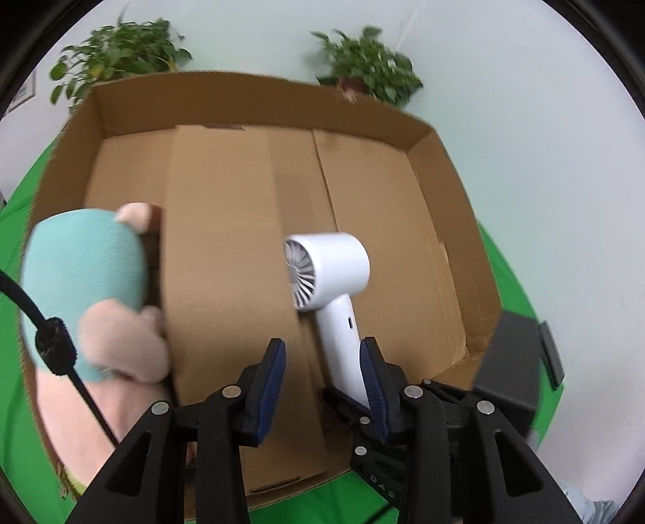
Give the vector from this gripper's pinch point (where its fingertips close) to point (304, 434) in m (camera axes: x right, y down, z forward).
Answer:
(-0.011, 0.059, 0.001)

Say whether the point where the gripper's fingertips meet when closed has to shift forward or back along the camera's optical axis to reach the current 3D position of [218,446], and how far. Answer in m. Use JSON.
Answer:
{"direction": "back", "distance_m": 0.081}

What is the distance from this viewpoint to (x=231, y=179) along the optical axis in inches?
6.05

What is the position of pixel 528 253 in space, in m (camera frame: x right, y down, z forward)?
(0.549, -0.073, 0.491)

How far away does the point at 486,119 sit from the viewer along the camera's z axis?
0.499m

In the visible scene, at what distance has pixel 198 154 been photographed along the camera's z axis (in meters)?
0.145

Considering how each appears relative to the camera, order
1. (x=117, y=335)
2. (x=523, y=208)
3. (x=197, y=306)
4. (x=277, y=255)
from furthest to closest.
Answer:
(x=523, y=208)
(x=277, y=255)
(x=197, y=306)
(x=117, y=335)

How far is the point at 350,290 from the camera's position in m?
0.189

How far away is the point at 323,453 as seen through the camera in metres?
0.131

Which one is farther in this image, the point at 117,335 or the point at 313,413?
the point at 313,413

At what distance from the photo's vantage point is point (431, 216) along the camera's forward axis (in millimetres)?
339

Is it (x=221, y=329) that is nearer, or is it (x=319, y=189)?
(x=221, y=329)

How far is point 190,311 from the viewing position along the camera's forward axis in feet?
0.400

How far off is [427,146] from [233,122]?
0.283 m

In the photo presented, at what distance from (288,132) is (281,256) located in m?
0.196

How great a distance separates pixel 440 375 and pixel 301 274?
0.732 ft

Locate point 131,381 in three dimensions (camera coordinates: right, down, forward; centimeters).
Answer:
(-9.4, 4.9, 8.7)

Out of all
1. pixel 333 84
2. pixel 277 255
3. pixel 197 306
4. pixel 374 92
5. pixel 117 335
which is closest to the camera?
pixel 117 335

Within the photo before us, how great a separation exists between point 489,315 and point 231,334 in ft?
1.009

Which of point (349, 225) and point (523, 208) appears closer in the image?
point (349, 225)

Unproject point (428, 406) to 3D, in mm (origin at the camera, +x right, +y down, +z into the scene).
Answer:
(35, 42, 70)

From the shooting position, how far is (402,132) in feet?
1.021

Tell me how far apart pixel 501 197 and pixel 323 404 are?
27.51 inches

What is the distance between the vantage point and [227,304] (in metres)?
0.134

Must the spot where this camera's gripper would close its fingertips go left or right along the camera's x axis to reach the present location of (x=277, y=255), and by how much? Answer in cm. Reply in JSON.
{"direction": "left", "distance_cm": 2.9}

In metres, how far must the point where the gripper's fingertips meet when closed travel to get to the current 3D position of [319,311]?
0.060

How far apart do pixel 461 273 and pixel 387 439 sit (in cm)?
30.4
